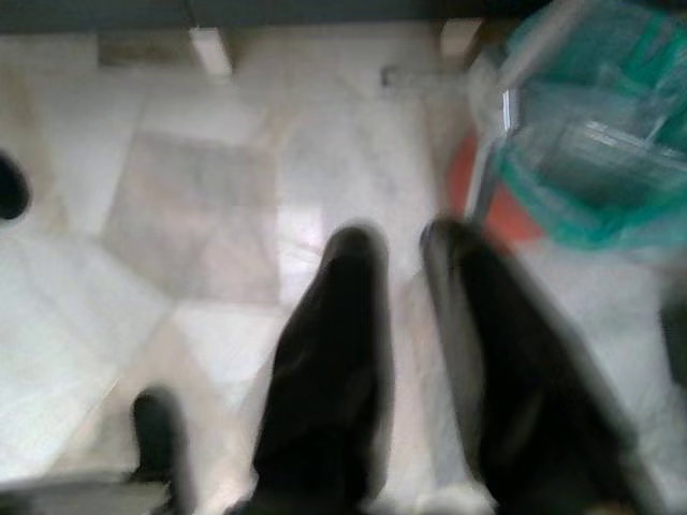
real distance the surface at x=318, y=191 to the surface at x=477, y=188: 29.9 cm
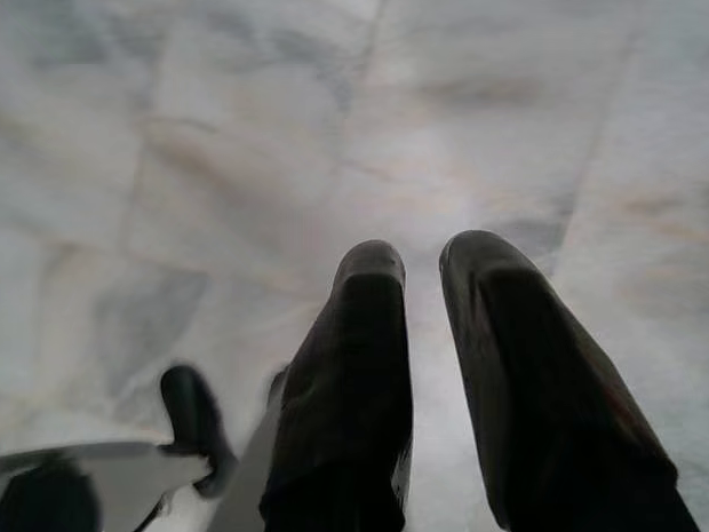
real distance the surface at x=209, y=126 to the surface at x=579, y=164: 50.7 cm
